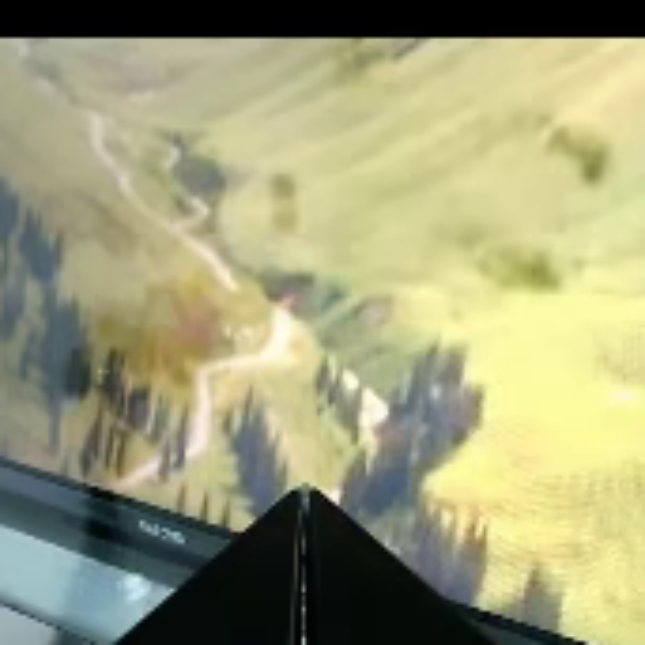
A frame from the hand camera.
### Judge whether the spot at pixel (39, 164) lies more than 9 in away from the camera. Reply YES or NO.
YES

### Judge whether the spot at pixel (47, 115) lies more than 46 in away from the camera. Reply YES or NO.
NO

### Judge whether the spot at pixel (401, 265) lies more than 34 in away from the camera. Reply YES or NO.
NO

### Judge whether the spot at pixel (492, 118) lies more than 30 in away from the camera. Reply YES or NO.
NO

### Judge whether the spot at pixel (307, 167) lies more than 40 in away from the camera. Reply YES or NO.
NO

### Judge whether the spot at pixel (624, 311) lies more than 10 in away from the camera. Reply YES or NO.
YES

